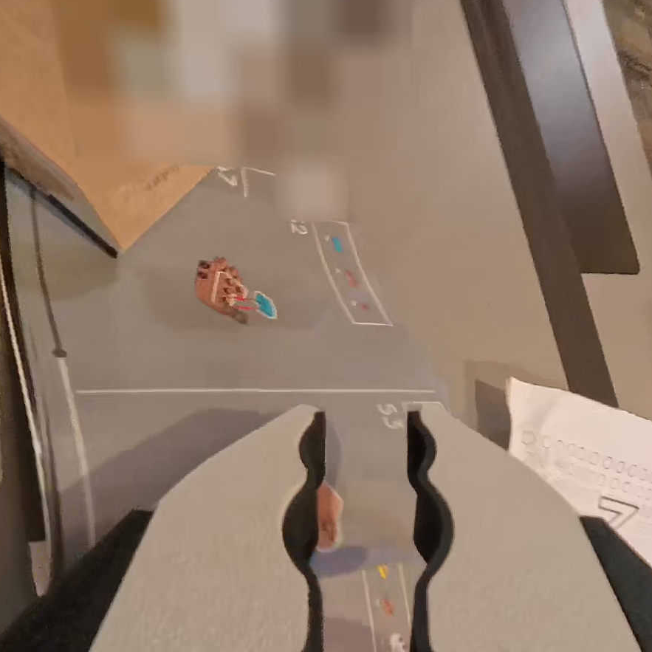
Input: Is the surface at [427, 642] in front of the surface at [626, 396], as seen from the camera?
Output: yes
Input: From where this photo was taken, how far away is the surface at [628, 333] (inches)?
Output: 14.9
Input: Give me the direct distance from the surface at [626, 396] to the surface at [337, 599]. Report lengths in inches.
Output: 9.8
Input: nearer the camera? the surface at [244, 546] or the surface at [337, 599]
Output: surface at [244, 546]
